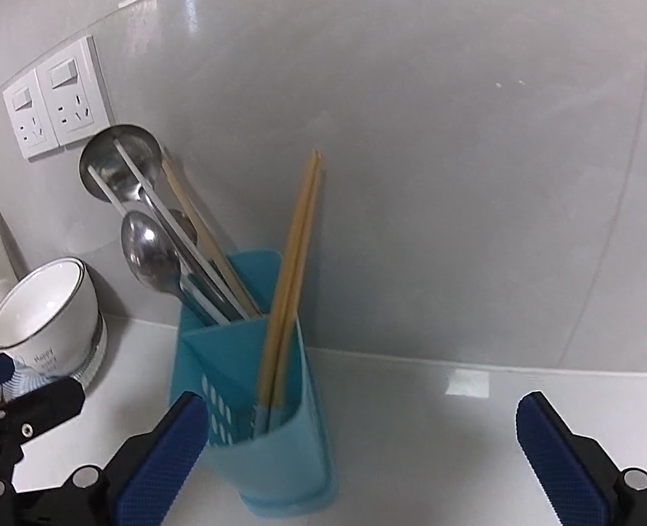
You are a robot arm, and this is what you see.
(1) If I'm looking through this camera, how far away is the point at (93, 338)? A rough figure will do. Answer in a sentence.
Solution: The depth is 382 mm.
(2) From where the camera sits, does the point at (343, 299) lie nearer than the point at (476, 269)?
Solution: no
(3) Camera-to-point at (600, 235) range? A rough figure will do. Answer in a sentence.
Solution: I'd say 209 mm.
